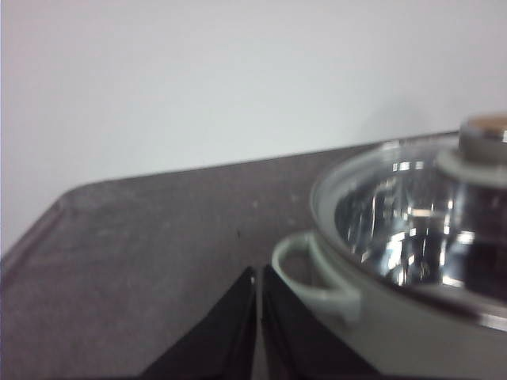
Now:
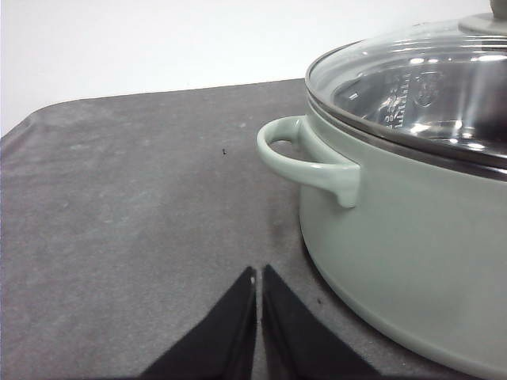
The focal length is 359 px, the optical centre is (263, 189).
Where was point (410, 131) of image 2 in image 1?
[407, 224]
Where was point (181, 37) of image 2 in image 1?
[197, 123]
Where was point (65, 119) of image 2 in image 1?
[91, 200]
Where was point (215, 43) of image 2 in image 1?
[227, 126]
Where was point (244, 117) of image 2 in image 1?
[256, 196]
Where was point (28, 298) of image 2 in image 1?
out of view
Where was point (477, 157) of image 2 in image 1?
[450, 305]
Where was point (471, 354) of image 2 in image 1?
out of view
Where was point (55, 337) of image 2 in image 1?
out of view
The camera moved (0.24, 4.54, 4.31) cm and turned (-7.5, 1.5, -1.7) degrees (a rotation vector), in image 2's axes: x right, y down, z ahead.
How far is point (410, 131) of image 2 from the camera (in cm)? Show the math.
Same point in image 1: (407, 224)
Lens distortion: small
Without the rotation = (407, 224) rotated by (7.5, -1.5, 1.7) degrees = (395, 181)
Disparity in y = 181 - 131 = 50 px
Pixels from centre = 181 - 189 = -8 px
Depth = (focal length * move down - pixels from centre * move ahead) / disparity = (359 * 4.54 - (-8) * 4.31) / 50 = (1629.86 - (-34.48)) / 50 = 1664.34 / 50 = 33.3 cm
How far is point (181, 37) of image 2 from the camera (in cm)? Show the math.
Same point in image 1: (197, 123)
Lens distortion: small
Without the rotation = (197, 123) rotated by (7.5, -1.5, 1.7) degrees = (188, 70)
Disparity in y = 70 - 37 = 33 px
Pixels from centre = 70 - 189 = -119 px
Depth = (focal length * move down - pixels from centre * move ahead) / disparity = (359 * 4.54 - (-119) * 4.31) / 33 = (1629.86 - (-512.89)) / 33 = 2142.75 / 33 = 64.9 cm
